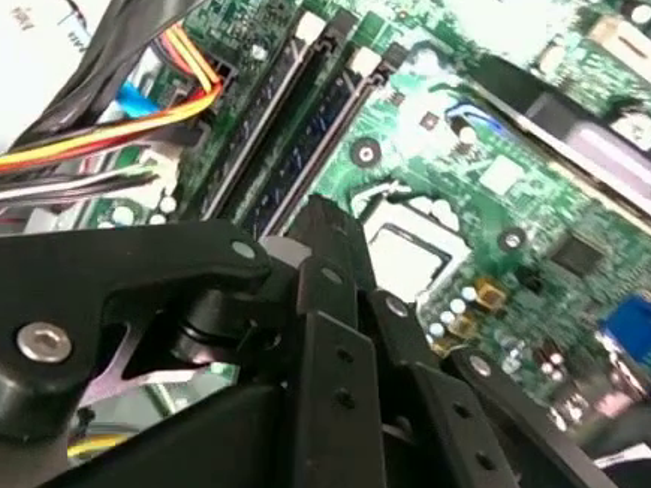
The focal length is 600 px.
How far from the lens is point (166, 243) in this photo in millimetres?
106

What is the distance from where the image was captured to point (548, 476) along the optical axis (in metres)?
0.10

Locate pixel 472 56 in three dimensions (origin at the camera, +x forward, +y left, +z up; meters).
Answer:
(0.215, -0.051, 0.066)

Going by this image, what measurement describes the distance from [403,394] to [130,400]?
22.5 centimetres

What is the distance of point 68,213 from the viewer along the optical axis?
0.777 feet

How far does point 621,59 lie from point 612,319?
0.12 meters

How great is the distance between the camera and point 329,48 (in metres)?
0.20

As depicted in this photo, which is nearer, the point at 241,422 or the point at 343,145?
the point at 241,422

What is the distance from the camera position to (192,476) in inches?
2.67

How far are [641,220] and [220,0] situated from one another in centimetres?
14.6

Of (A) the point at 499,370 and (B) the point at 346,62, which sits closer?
(A) the point at 499,370

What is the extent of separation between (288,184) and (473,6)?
87mm

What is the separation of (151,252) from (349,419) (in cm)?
4.5

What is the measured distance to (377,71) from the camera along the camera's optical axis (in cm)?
19.7

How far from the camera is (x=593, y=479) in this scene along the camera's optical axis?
0.10 meters

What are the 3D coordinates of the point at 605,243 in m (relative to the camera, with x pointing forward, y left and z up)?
(0.260, -0.118, 0.000)

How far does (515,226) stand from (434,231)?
1.39 inches

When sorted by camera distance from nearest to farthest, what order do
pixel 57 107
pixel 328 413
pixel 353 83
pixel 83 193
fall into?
pixel 328 413, pixel 57 107, pixel 83 193, pixel 353 83

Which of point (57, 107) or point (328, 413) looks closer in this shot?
point (328, 413)

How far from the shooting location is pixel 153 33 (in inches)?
5.31

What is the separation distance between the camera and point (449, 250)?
0.25 meters

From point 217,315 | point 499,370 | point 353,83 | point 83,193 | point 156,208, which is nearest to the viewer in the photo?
point 217,315

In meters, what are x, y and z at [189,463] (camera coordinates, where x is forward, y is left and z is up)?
(0.070, 0.017, -0.027)
